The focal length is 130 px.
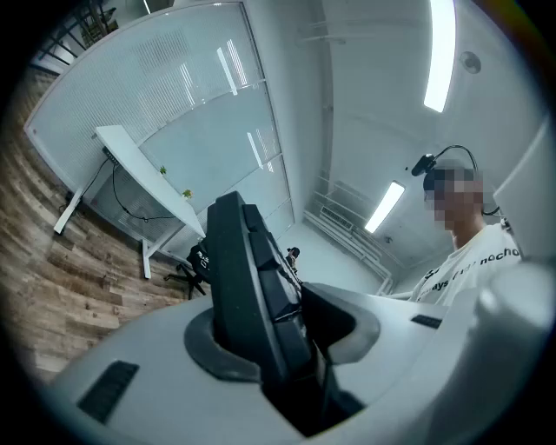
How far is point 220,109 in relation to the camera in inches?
41.53

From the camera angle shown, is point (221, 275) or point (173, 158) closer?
point (221, 275)

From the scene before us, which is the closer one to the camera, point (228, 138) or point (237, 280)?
point (237, 280)

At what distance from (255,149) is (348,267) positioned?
125.56 inches

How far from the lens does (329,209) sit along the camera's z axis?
122.50 inches

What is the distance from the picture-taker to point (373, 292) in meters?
2.445

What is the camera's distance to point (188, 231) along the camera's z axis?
5.161ft

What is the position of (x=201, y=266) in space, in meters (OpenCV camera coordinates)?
(-0.863, 0.523, 1.325)

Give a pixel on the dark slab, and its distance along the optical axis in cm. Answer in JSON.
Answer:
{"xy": [252, 287], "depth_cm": 6.2}

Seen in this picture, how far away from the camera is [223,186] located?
64.41 inches

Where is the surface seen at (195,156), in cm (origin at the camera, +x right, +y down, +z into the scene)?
(-88.4, -68.8, 118.2)

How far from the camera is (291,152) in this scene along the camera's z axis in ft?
6.700

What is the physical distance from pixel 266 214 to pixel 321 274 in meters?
1.931

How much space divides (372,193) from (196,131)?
2910 millimetres

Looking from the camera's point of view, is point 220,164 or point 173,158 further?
point 220,164

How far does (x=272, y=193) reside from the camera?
2.356 metres

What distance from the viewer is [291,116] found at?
63.68 inches

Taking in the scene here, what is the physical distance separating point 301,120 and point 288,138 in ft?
1.234
